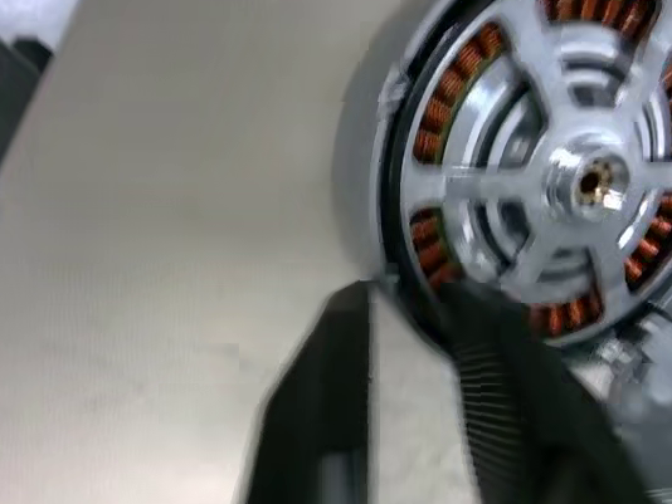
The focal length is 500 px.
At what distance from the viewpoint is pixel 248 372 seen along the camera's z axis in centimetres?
12.2

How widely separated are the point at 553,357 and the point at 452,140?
47mm

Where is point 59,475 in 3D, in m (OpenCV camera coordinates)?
(-0.064, 0.052, 0.117)

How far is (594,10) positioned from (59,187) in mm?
112

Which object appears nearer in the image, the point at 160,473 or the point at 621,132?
the point at 621,132

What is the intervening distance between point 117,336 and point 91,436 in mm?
26

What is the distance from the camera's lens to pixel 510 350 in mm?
69

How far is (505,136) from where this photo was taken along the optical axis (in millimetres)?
97

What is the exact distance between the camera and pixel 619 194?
10.1cm

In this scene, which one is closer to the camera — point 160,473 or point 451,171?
point 451,171

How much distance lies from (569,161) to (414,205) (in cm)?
3.2

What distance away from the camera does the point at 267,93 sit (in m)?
0.103

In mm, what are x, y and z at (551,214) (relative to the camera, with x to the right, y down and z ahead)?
(44, -8, 100)

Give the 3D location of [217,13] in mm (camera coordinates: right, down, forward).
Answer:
(-23, -46, 96)

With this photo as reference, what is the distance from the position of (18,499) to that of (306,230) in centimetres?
9.0

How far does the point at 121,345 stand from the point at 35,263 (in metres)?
0.025

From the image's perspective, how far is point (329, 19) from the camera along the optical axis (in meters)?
0.101

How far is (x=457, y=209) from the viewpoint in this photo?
10.0cm

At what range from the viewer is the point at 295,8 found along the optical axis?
0.323 feet

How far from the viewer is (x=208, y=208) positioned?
0.351 ft
